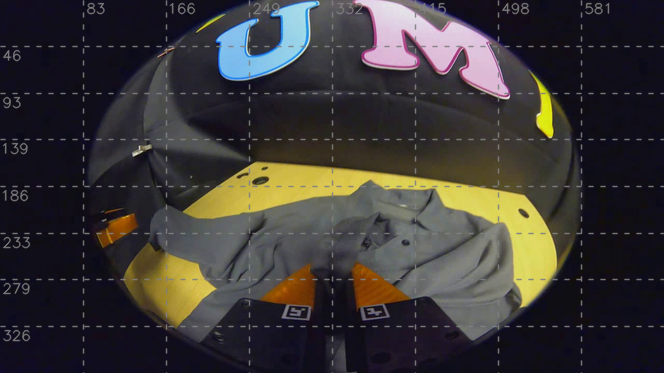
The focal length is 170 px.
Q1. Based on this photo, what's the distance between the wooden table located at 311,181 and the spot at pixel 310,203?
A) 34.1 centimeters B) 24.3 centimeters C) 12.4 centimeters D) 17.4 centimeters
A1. C) 12.4 centimeters

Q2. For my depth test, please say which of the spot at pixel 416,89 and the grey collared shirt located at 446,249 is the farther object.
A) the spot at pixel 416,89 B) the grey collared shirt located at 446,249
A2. A) the spot at pixel 416,89

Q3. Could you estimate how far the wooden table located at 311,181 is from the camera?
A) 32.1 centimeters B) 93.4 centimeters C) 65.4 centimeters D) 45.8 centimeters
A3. D) 45.8 centimeters

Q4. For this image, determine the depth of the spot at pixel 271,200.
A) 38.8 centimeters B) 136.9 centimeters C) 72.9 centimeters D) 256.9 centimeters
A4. A) 38.8 centimeters

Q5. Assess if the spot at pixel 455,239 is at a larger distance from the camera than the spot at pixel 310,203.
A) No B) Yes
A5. A) No

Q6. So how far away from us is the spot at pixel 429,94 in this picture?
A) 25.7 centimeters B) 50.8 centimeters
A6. A) 25.7 centimeters

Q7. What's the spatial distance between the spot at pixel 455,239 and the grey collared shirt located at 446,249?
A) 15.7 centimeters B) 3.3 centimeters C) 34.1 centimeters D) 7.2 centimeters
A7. B) 3.3 centimeters

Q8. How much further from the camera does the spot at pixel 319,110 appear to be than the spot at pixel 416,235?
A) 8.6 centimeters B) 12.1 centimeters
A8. A) 8.6 centimeters

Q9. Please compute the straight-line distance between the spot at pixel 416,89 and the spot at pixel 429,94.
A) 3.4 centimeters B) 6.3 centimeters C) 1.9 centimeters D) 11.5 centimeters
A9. A) 3.4 centimeters

